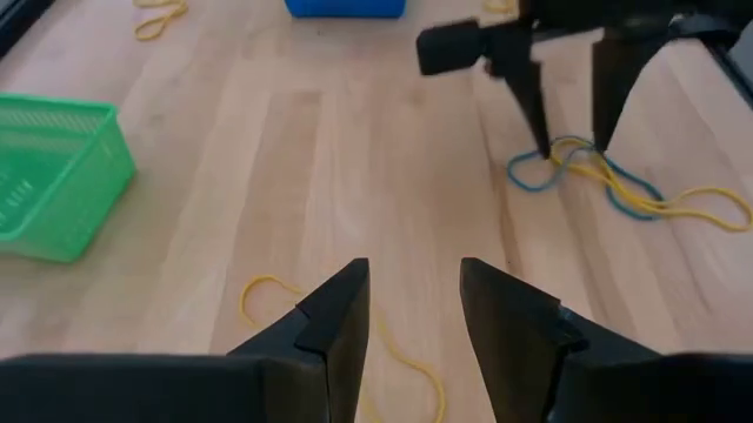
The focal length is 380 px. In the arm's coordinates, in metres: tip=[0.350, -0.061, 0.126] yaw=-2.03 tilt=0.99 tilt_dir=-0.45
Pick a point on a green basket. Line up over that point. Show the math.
Green basket: at (51, 122)
Going straight down, the gripper lands at: (399, 386)
Error right in the image ≈ -0.261 m
Error up in the image ≈ 0.176 m
Image right, in the arm's axes = (cos(yaw), sin(yaw)) = (cos(-2.03), sin(-2.03)) = (-0.443, -0.896)
Image up, in the arm's axes = (-sin(yaw), cos(yaw)) = (0.896, -0.443)
Move = error right · image right + error up · image up = -0.261 · (-0.443, -0.896) + 0.176 · (0.896, -0.443) = (0.273, 0.156) m
New position = tip + move = (0.350, -0.061) + (0.273, 0.156) = (0.623, 0.095) m
Distance to move = √(0.273² + 0.156²) = 0.314 m
Lined up already (within 0.02 m)? 0.314 ≥ 0.02, so no
